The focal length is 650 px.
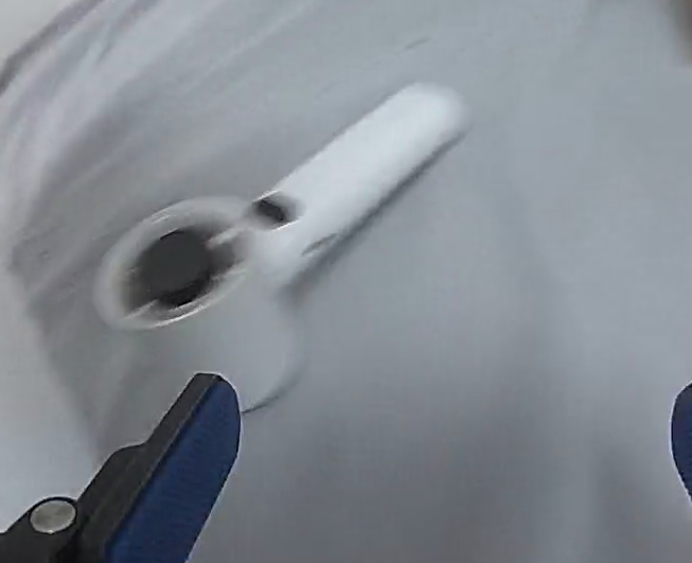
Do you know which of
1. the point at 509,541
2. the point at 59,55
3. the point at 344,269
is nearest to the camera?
the point at 509,541

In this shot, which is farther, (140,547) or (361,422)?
(361,422)

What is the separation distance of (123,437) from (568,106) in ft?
0.859

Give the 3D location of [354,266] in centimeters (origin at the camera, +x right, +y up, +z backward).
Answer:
(0.4, 0.7, -29.1)

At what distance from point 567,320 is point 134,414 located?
19.6cm

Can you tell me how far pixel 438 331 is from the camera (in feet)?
0.857

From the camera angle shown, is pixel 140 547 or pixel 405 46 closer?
pixel 140 547

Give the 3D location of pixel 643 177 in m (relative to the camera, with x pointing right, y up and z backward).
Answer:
(0.127, 0.043, -0.256)

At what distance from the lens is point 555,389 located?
0.230 metres

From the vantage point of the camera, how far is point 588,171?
0.879ft

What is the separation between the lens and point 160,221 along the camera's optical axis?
9.85 inches

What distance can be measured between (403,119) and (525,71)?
7.2cm

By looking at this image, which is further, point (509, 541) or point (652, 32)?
point (652, 32)

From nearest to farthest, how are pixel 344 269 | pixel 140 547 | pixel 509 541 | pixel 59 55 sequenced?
pixel 140 547, pixel 509 541, pixel 344 269, pixel 59 55

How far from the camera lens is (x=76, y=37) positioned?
1.622 feet

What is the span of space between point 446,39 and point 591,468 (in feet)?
0.804

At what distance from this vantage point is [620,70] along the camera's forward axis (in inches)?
11.34

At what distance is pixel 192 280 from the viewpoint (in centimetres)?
22.4

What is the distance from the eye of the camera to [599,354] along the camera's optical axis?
0.229 metres

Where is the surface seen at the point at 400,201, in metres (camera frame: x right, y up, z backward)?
(0.025, 0.037, -0.299)

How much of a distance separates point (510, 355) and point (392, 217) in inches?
3.49

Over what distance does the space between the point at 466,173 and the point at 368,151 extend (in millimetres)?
47

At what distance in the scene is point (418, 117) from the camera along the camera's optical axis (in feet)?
0.979
